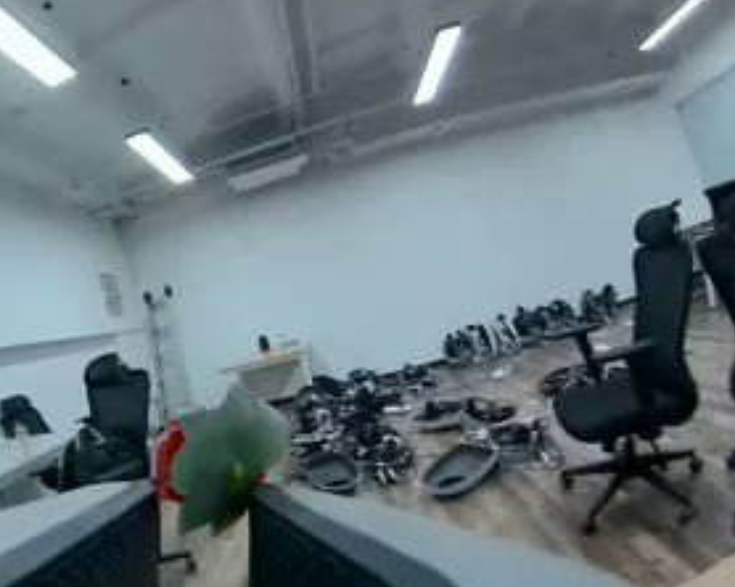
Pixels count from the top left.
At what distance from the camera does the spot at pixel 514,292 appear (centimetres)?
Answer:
513.2 cm
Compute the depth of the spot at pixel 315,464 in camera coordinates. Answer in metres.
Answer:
2.611 m
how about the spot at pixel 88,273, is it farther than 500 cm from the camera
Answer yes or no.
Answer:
No
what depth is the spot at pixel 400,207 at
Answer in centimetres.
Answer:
509.7 cm
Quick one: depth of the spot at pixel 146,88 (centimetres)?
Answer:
284.6 cm
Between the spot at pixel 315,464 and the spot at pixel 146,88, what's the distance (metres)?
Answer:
3.340 m
